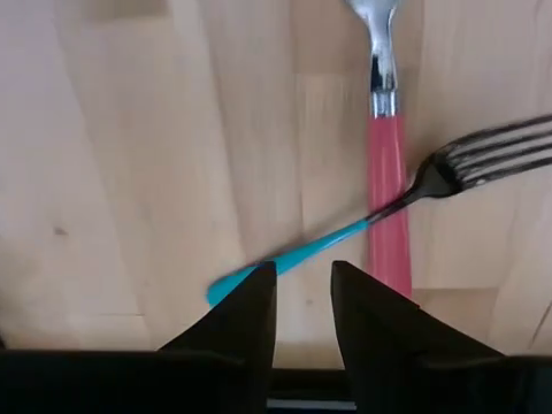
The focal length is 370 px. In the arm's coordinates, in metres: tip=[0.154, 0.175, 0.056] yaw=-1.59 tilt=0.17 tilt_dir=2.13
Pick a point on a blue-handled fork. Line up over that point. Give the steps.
Blue-handled fork: pixel (326, 242)
Where the gripper would land: (312, 191)
Error right in the image ≈ 0.007 m
Error up in the image ≈ -0.022 m
Image right, in the arm's axes = (cos(yaw), sin(yaw)) = (cos(-1.59), sin(-1.59)) = (-0.019, -1.000)
Image up, in the arm's axes = (-sin(yaw), cos(yaw)) = (1.000, -0.019)
Move = error right × image right + error up × image up = 0.007 × (-0.019, -1.000) + (-0.022) × (1.000, -0.019) = (-0.022, -0.007) m
Goal = tip + move = (0.154, 0.175) + (-0.022, -0.007) = (0.132, 0.168) m
Distance to move = √((-0.022)² + (-0.007)²) = 0.023 m
Lined up already (within 0.02 m)? 0.023 ≥ 0.02, so no
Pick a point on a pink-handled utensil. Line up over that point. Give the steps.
Pink-handled utensil: pixel (389, 173)
Where the gripper would land: (312, 191)
Error right in the image ≈ 0.031 m
Error up in the image ≈ 0.014 m
Image right, in the arm's axes = (cos(yaw), sin(yaw)) = (cos(-1.59), sin(-1.59)) = (-0.019, -1.000)
Image up, in the arm's axes = (-sin(yaw), cos(yaw)) = (1.000, -0.019)
Move = error right × image right + error up × image up = 0.031 × (-0.019, -1.000) + 0.014 × (1.000, -0.019) = (0.013, -0.031) m
Goal = tip + move = (0.154, 0.175) + (0.013, -0.031) = (0.167, 0.144) m
Distance to move = √(0.013² + (-0.031)²) = 0.034 m
Lined up already (within 0.02 m)? 0.034 ≥ 0.02, so no
